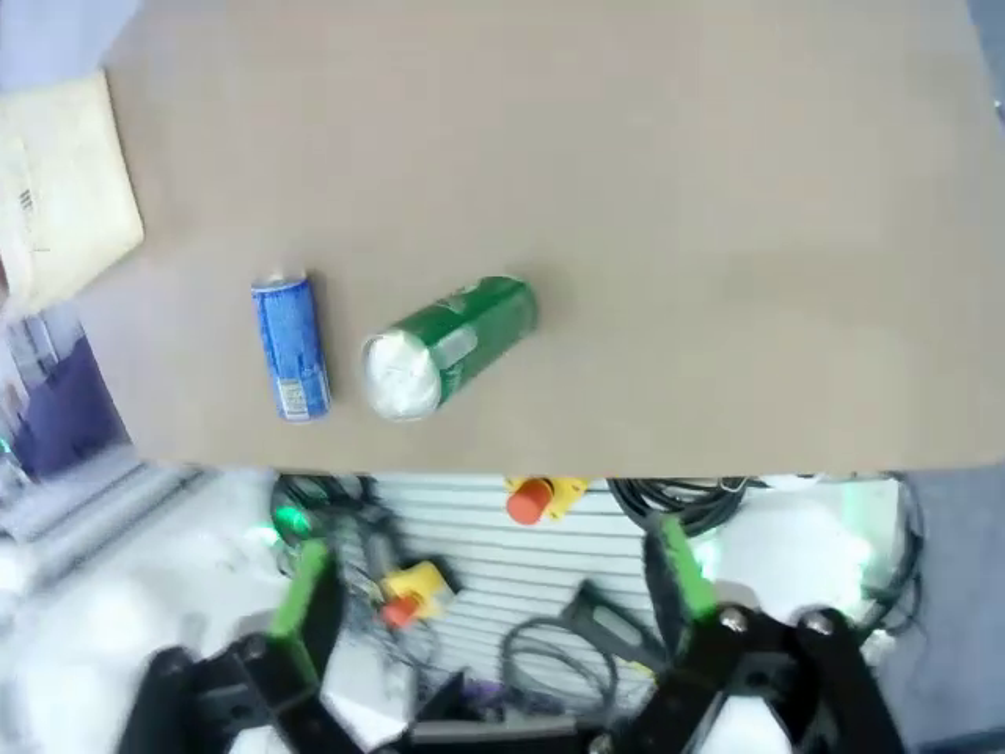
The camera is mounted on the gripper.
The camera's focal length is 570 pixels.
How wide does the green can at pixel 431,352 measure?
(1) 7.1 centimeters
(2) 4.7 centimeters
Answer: 2
